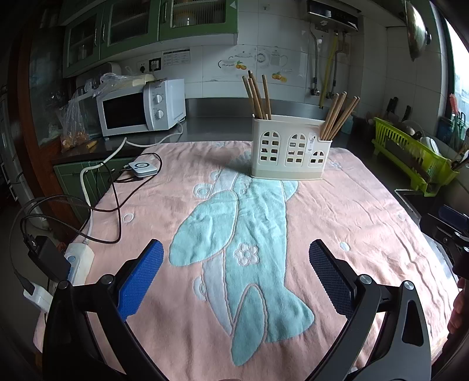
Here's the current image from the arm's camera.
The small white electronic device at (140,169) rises 2.5cm from the tabletop.
